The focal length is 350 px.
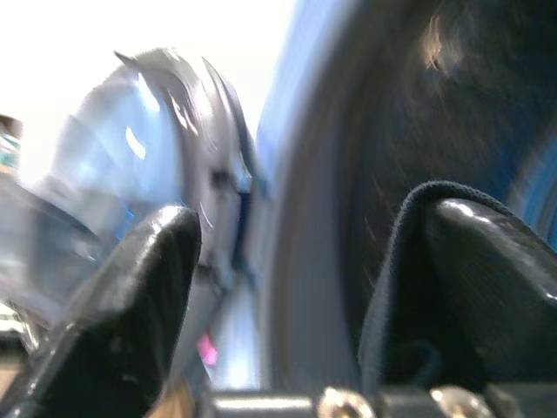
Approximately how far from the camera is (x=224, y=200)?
302 millimetres

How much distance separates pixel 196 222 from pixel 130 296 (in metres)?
0.04

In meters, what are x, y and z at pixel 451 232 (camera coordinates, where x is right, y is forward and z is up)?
(0.041, 0.083, -0.006)

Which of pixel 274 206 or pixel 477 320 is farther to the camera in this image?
pixel 274 206

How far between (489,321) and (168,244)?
6.7 cm

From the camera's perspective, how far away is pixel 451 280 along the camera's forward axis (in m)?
0.08

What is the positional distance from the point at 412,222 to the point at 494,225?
0.069ft

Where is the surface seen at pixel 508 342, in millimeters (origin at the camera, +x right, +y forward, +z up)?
(43, 66, -26)

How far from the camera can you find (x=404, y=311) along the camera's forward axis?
95mm

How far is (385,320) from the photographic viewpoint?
9.6 centimetres

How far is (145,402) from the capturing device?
0.240ft

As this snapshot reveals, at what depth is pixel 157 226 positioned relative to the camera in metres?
0.08

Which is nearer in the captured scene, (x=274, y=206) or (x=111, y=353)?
(x=111, y=353)

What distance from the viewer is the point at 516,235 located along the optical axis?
71mm

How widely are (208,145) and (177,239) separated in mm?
249

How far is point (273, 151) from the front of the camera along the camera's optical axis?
278mm

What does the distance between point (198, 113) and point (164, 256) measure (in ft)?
0.91

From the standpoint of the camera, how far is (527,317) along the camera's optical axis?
0.06 metres

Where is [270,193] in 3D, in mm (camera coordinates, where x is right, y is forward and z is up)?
(-7, 280, 10)

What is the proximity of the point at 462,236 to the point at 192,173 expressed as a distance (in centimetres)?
27.7
